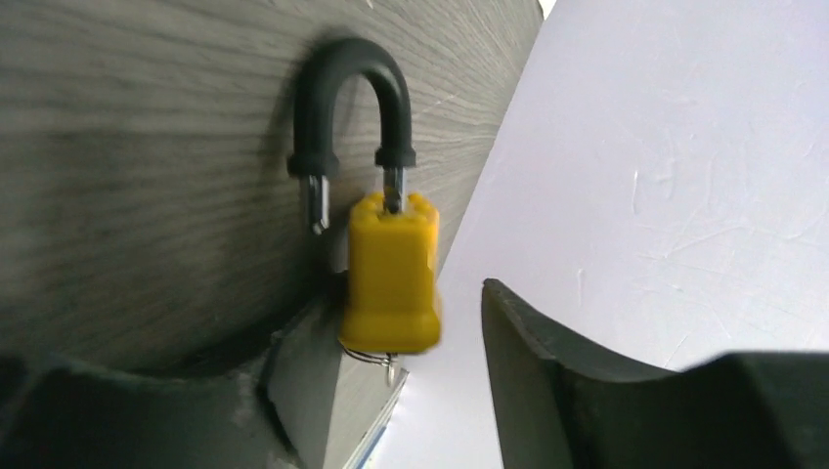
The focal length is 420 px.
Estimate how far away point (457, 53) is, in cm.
17.5
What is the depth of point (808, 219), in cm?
34.4
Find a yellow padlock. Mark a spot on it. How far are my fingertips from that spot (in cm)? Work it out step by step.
Where the fingertips would meet: at (408, 283), depth ≈ 14.9 cm
Yellow padlock: at (392, 312), depth ≈ 11.8 cm
Ahead = object depth − fingertip depth = 11.8 − 14.9 = -3.1 cm
Right of the fingertips ≈ -0.4 cm
Down from the fingertips ≈ 0.4 cm
Distance = √(ahead² + right² + down²) = √((-3.1)² + (-0.4)² + 0.4²) = 3.2 cm
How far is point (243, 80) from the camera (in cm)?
7.4
